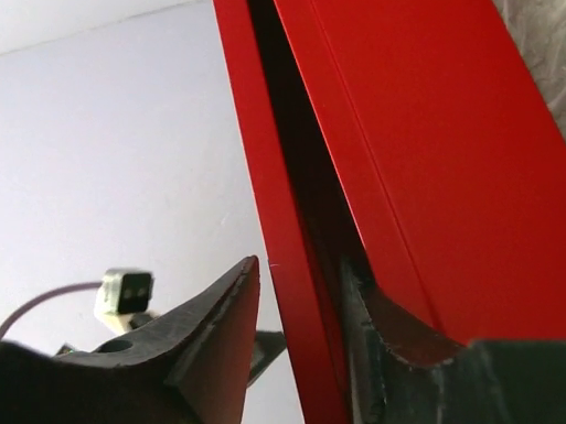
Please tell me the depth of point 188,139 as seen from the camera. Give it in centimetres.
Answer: 75.6 centimetres.
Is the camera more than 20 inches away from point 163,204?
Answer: Yes.
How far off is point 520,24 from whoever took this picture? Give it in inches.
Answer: 4.8 inches.
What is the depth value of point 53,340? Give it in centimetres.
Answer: 75.9 centimetres.
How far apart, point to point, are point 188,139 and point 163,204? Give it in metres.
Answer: 0.119 metres.
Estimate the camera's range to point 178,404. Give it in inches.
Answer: 2.7 inches.
